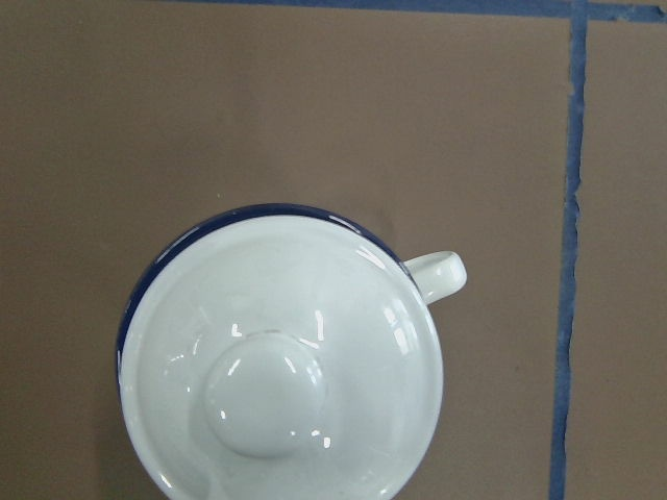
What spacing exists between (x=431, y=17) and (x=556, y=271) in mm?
160

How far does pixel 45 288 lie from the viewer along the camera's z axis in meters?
0.262

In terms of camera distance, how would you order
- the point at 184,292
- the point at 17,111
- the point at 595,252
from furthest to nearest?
the point at 595,252 → the point at 17,111 → the point at 184,292

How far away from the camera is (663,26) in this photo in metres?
0.275

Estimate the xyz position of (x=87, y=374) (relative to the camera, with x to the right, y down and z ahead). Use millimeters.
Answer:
(-136, 67, 266)

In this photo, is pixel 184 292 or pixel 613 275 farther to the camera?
pixel 613 275

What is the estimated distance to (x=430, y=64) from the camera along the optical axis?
268 mm

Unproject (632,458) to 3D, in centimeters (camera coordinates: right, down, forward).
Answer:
(17.8, 12.3, 28.7)

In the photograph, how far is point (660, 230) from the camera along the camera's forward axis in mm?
281

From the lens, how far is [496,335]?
279mm

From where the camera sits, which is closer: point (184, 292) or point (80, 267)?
point (184, 292)

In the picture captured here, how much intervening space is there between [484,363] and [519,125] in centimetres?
13.7

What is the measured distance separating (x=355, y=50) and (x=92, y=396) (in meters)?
0.240

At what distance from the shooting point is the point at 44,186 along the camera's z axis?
0.260 meters

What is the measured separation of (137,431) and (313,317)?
0.224 ft

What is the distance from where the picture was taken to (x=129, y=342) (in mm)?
157

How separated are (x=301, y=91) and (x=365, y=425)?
18.4 centimetres

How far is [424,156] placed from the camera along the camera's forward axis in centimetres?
27.1

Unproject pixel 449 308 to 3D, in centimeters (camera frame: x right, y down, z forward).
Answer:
(6.6, 3.2, 27.6)

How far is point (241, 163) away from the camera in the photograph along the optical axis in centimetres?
26.5

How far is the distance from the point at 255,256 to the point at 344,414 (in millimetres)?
57

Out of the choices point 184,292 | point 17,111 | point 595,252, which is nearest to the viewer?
point 184,292

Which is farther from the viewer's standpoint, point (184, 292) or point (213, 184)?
point (213, 184)
